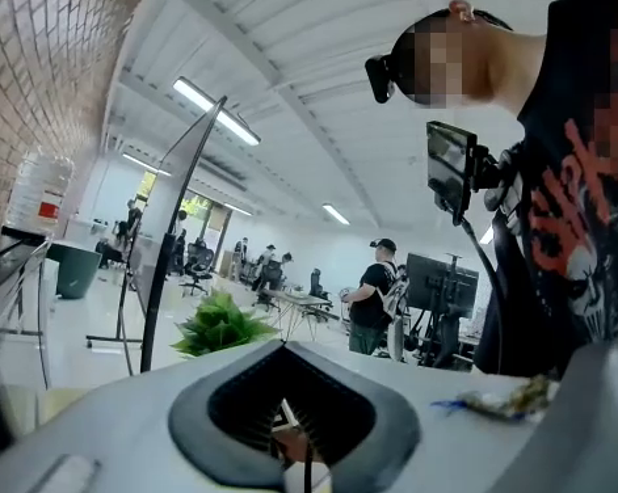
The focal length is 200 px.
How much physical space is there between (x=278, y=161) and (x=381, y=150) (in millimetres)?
1851

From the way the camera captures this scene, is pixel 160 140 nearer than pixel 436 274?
No

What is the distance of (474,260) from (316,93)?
4156 millimetres

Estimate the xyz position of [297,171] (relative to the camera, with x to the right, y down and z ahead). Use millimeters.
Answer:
(-219, -1435, 3597)

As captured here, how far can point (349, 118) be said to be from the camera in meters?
2.020

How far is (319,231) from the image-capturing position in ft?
15.249

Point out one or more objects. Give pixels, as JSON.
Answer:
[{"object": "plant", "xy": [223, 324]}]

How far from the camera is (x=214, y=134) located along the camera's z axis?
2.761 metres

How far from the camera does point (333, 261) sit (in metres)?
4.431

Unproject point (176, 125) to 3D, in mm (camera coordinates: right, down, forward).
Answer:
(-2258, -2076, 2655)

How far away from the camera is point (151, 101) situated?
185.4 cm

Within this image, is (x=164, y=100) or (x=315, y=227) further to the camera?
(x=315, y=227)

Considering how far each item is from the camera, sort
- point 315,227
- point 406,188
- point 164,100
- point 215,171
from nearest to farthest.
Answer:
1. point 164,100
2. point 406,188
3. point 215,171
4. point 315,227

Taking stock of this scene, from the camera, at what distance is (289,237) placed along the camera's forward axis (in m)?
4.682

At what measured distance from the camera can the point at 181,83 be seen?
1.329 meters

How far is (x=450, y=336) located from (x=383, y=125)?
2525mm

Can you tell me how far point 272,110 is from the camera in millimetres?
2161

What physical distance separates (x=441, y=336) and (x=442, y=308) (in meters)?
0.406
